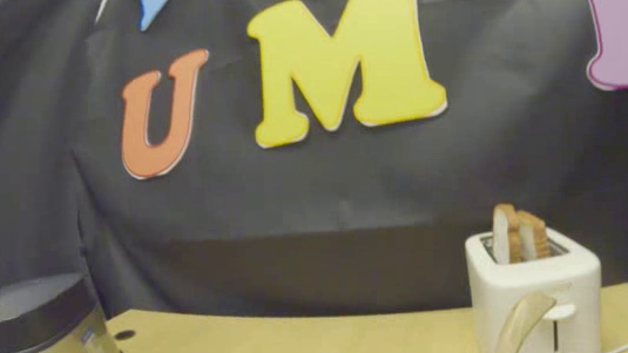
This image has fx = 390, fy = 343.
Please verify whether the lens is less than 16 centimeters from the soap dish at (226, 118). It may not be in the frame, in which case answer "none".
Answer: none
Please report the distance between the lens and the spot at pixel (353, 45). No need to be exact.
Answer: About 61 centimeters
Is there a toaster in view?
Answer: Yes
